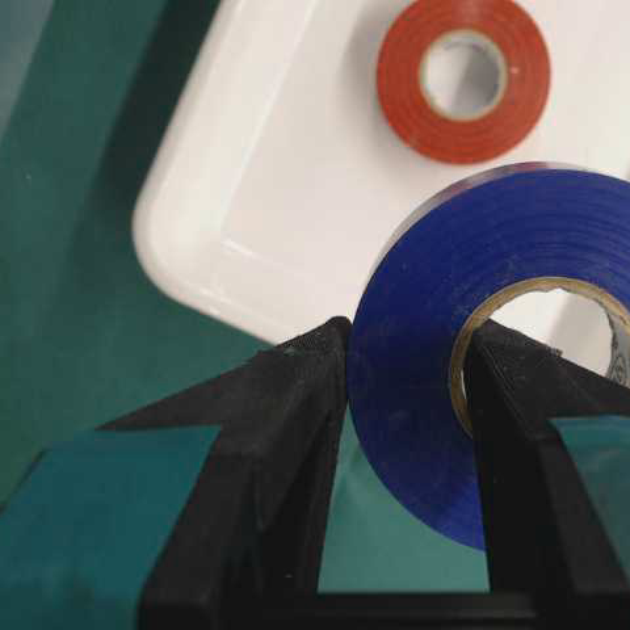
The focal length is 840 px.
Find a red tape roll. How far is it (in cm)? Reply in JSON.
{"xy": [454, 141], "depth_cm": 35.4}
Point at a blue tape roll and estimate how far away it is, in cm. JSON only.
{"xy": [507, 226], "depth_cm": 14.5}
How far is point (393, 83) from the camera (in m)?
0.351
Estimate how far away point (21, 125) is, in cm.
37.4
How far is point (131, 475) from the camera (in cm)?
9.1
